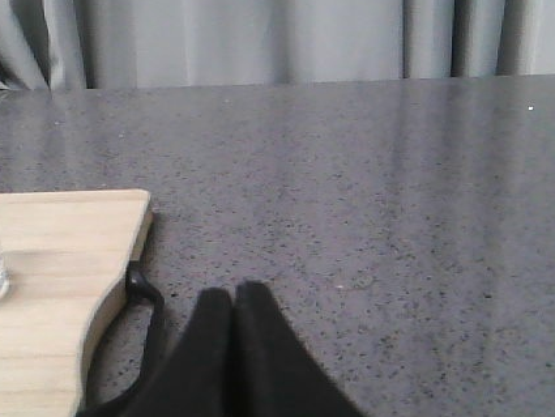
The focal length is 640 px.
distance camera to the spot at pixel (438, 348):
27.7 cm
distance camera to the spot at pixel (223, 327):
9.7 cm
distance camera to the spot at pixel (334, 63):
68.7 cm
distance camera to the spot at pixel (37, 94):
66.2 cm
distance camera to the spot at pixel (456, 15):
68.6 cm
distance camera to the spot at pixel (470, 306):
30.4 cm
